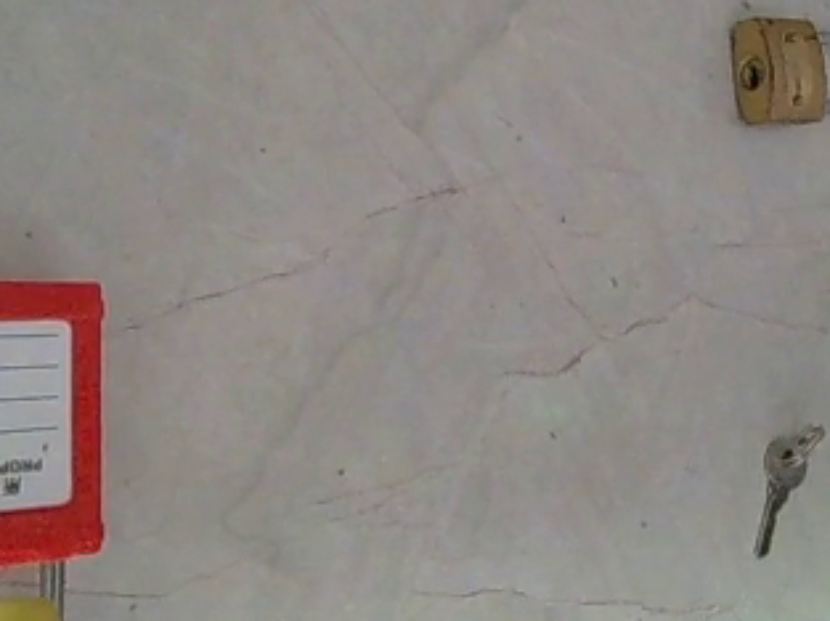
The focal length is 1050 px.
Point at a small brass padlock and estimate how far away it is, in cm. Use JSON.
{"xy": [775, 57], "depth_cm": 29.0}
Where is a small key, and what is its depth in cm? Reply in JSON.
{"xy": [788, 452], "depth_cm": 30.0}
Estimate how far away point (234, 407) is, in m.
0.21
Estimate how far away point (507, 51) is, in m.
0.25
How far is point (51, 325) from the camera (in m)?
0.17
